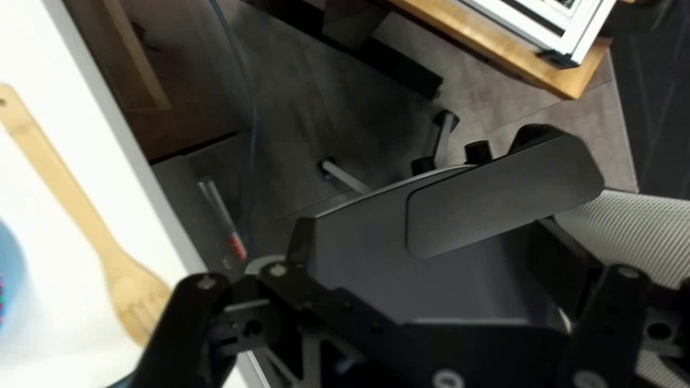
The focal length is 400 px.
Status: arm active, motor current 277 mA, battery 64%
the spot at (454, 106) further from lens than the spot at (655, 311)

Yes.

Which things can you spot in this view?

A wooden utensil, a white tabletop, part of a blue object, an office chair, a wooden desk edge, a metal frame and a black gripper.

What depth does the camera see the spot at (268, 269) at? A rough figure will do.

5 in.

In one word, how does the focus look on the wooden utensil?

Blurry

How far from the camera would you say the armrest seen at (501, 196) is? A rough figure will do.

18 in.

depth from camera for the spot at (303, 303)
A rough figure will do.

4 in.

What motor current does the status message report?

277 mA

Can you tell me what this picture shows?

A tilted view past a black gripper shows an office chair on a grey wood-look floor, with a white tabletop holding a wooden fork-like utensil on the left and a wooden desk edge at the top.

